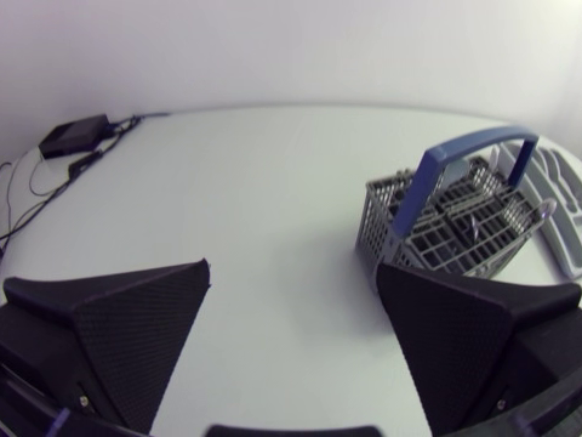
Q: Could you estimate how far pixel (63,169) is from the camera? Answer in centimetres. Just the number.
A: 54.6
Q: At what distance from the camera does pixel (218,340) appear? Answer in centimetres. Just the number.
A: 29.9
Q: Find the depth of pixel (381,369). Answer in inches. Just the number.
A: 10.6
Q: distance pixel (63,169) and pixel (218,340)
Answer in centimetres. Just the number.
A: 64.1
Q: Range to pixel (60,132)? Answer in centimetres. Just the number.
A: 58.2
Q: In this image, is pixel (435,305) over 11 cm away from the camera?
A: No
